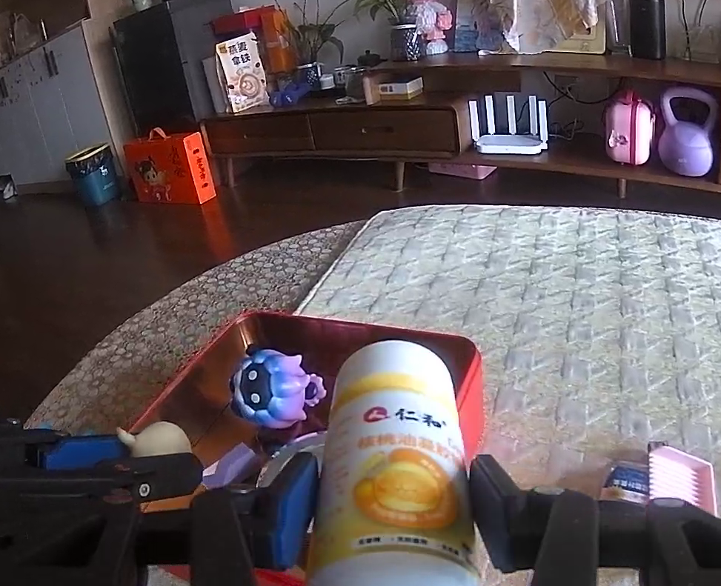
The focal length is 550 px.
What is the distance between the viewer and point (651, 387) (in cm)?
34.4

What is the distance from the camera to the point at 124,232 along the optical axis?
226.2cm

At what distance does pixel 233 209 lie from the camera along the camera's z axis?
2.164 meters

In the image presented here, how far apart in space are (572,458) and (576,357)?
0.324 feet

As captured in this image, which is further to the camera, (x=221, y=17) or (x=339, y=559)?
(x=221, y=17)

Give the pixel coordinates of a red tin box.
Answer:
[467,376]

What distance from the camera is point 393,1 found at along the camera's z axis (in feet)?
5.894

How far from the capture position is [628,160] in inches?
58.45

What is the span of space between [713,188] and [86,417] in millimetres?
1611

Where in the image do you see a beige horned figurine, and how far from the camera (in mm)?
(164, 441), 225 mm

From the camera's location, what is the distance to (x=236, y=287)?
1.910ft

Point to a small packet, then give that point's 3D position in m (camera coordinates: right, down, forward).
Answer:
[625,480], at (0.145, 0.102, 0.267)

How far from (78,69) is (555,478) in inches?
119.39

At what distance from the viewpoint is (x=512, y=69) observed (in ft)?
5.126

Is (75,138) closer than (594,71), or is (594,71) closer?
(594,71)

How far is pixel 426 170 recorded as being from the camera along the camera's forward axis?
2080 mm

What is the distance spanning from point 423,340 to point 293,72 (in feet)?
6.967

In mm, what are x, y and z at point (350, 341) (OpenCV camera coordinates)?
(-7, 33, 371)

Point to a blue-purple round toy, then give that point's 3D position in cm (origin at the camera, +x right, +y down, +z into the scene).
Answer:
(271,389), at (-5.6, 6.0, 34.1)

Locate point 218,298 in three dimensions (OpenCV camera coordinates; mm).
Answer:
(-148, 5, 568)

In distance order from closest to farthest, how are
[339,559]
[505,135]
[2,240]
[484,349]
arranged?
1. [339,559]
2. [484,349]
3. [505,135]
4. [2,240]
